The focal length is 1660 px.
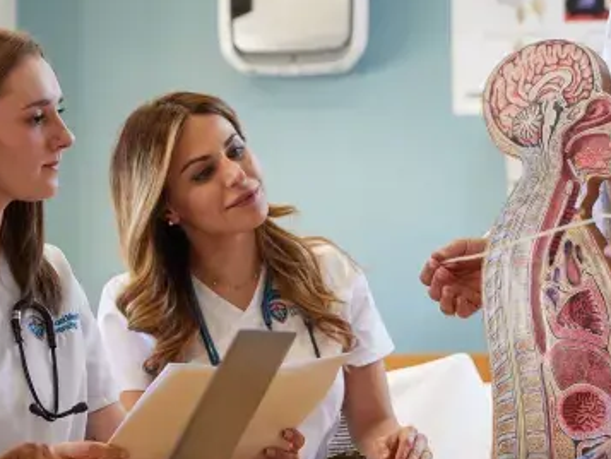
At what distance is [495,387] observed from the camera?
1955 millimetres

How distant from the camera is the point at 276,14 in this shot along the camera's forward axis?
5.95 metres

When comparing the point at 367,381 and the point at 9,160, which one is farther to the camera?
the point at 367,381

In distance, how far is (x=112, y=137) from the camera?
20.5 ft

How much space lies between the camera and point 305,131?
20.2 ft

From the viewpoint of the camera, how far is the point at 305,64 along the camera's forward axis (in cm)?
600

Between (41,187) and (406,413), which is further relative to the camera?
(406,413)

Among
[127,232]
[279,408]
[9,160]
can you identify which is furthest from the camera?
[127,232]

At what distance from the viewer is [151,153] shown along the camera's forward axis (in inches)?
115

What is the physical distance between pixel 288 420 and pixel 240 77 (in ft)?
14.5

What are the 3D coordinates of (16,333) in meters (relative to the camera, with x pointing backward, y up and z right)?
(-2.34, -0.15, -0.41)

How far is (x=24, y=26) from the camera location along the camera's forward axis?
6.28 metres

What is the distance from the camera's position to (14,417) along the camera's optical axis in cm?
230

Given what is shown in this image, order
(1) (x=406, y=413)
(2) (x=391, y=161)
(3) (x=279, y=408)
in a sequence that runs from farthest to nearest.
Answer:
(2) (x=391, y=161) → (1) (x=406, y=413) → (3) (x=279, y=408)

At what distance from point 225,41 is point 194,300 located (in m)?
3.23

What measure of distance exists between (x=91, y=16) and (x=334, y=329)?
362cm

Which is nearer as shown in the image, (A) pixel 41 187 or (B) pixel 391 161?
(A) pixel 41 187

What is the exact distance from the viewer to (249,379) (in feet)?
5.11

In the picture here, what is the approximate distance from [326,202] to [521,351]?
423cm

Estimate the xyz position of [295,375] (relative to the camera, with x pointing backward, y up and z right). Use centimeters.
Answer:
(-174, -15, -1)

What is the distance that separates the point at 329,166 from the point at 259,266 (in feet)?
10.3

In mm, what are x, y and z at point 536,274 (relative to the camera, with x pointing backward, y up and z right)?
(-1901, -52, 264)

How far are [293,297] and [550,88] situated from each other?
1088 mm
